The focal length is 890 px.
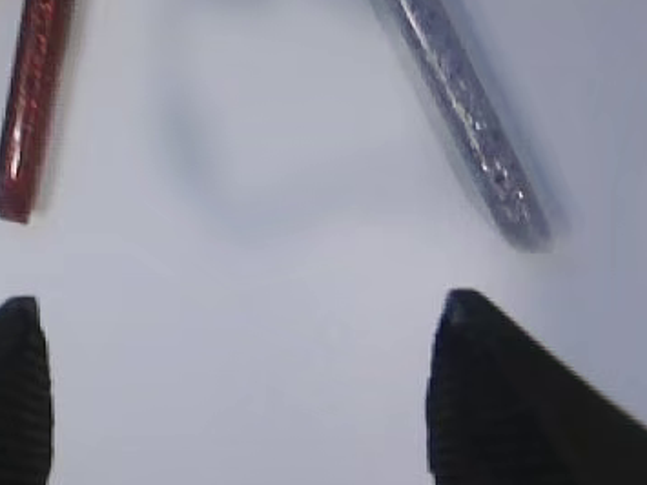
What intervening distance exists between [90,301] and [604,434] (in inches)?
9.45

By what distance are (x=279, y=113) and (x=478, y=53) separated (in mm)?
63

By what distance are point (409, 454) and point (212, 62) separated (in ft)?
0.47

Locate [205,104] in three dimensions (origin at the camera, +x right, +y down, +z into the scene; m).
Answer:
(-0.038, -0.044, 0.280)

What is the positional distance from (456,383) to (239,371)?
200 millimetres

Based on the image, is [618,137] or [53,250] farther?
[53,250]

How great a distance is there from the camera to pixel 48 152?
0.954 feet

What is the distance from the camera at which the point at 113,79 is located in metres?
0.28

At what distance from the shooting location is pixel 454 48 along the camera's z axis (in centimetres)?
25.8

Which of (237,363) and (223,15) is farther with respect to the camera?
(237,363)

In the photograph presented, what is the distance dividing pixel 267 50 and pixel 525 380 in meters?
0.19

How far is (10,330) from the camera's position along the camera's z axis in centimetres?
10.4

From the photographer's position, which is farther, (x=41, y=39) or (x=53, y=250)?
(x=53, y=250)

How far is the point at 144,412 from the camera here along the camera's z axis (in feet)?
1.03

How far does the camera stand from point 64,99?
0.935ft

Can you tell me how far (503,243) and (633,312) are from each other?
4.2cm

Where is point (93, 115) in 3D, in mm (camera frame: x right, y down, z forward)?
(-75, -41, 285)

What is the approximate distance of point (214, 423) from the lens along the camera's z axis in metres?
0.31

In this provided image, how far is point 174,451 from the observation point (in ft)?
1.03

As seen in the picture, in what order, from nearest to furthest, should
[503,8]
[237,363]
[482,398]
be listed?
[482,398], [503,8], [237,363]

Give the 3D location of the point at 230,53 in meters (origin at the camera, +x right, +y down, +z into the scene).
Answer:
(-0.029, -0.059, 0.275)

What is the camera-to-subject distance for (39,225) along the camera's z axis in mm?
298

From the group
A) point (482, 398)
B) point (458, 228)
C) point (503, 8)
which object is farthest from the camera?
point (458, 228)
